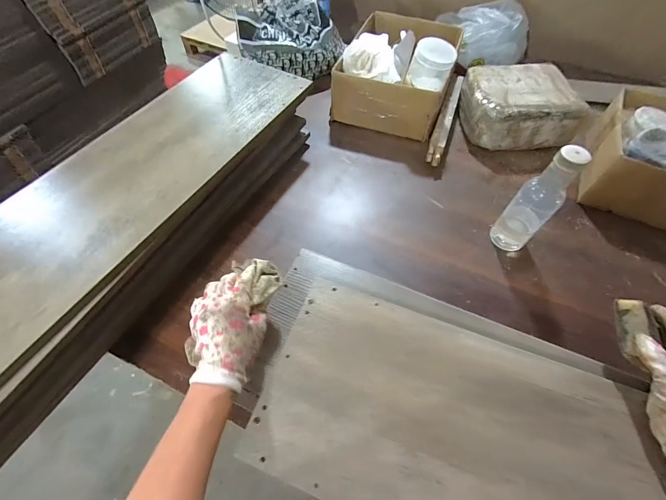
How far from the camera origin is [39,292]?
0.401m

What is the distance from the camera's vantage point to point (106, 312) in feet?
1.448

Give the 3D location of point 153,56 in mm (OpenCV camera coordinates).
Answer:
(-682, -734, 1189)

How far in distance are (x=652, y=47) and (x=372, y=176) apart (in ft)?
2.343

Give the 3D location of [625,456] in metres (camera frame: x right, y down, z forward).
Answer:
(0.325, 0.230, 0.355)

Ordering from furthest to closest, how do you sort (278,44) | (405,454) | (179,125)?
(278,44)
(179,125)
(405,454)

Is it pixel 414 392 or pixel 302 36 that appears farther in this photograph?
pixel 302 36

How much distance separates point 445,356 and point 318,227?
325mm

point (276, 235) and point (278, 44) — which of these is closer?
point (276, 235)

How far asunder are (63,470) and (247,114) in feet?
4.415

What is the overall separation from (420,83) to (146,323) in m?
0.705

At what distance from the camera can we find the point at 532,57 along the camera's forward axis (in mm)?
954

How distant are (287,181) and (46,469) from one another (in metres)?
1.285

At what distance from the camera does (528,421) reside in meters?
0.367

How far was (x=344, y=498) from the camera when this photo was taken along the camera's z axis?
331mm

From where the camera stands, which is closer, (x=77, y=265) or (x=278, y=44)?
(x=77, y=265)

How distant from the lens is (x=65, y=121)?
1033 millimetres

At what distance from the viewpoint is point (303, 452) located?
1.156ft

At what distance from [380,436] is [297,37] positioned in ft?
2.885

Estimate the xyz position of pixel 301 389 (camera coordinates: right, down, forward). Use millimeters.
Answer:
(-39, 171, 386)

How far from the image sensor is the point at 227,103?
610 millimetres

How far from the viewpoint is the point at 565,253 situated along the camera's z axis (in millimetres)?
593

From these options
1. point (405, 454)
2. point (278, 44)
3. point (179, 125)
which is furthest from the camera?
point (278, 44)
